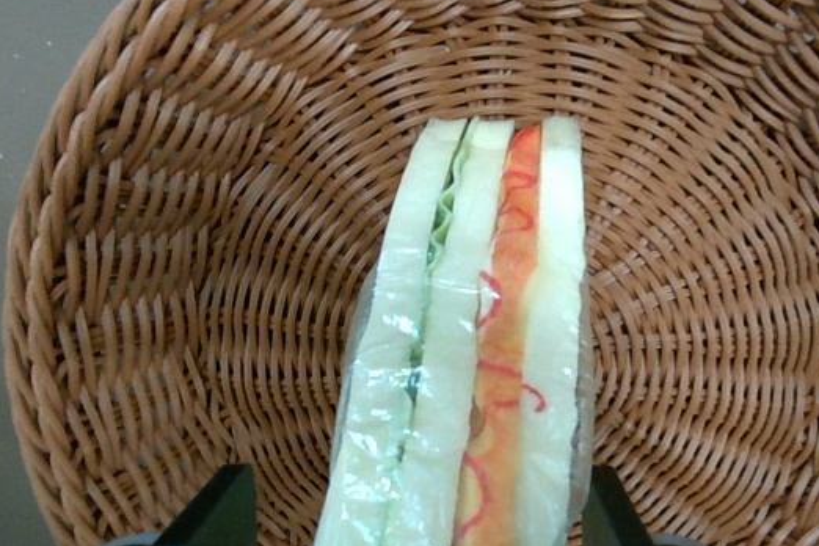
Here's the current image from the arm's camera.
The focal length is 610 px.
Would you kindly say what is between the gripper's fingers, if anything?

A plastic-wrapped sandwich

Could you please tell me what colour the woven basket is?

Brown

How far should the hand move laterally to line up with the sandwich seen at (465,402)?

Around 1.1 cm right.

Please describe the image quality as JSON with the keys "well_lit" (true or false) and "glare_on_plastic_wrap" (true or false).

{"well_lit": true, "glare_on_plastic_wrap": true}

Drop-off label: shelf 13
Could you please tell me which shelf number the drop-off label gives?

Shelf 13

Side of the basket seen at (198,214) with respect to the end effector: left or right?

The answer is left.

